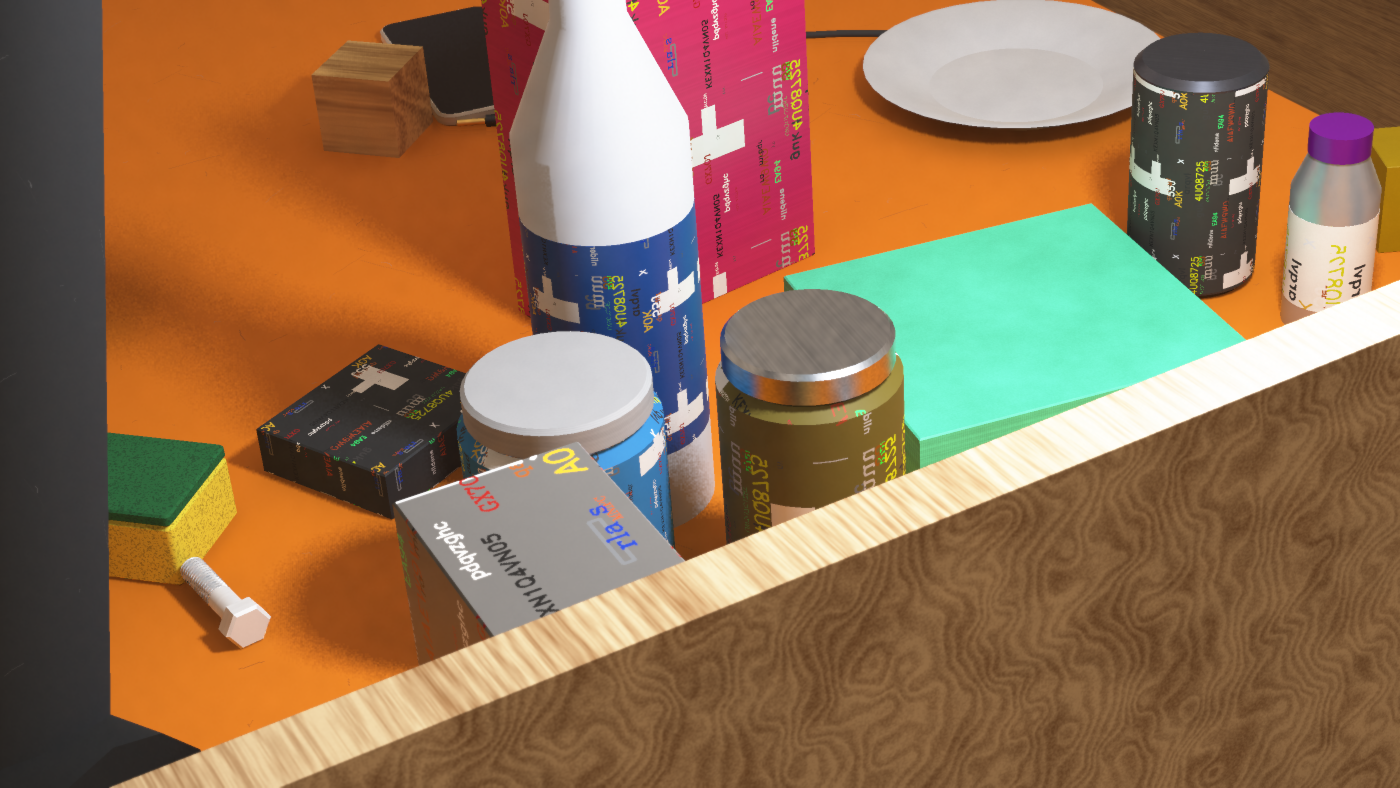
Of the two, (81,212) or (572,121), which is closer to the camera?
(81,212)

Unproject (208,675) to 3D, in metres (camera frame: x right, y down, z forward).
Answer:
(-0.208, 0.119, 0.990)

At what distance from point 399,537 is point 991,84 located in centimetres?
77.9

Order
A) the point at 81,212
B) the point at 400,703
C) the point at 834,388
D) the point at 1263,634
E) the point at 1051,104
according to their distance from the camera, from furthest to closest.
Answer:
the point at 1051,104
the point at 834,388
the point at 81,212
the point at 1263,634
the point at 400,703

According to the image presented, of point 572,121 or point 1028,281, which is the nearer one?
point 572,121

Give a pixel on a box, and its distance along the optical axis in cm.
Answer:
[370,431], 109.6 cm

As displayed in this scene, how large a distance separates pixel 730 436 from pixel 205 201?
0.541 metres

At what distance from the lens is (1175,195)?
1167 millimetres

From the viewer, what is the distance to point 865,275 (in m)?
1.175

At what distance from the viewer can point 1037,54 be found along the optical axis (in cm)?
145.2

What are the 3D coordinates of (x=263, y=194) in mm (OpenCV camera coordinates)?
(-255, -117, 1366)

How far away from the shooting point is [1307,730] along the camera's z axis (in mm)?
661

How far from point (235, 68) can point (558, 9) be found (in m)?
0.628

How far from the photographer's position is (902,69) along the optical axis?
1.429 m

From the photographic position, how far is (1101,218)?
47.63 inches

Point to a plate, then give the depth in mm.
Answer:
(1009,63), 1444 mm

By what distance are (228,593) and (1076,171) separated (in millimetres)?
564

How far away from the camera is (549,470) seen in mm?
731

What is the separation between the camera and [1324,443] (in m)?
0.606
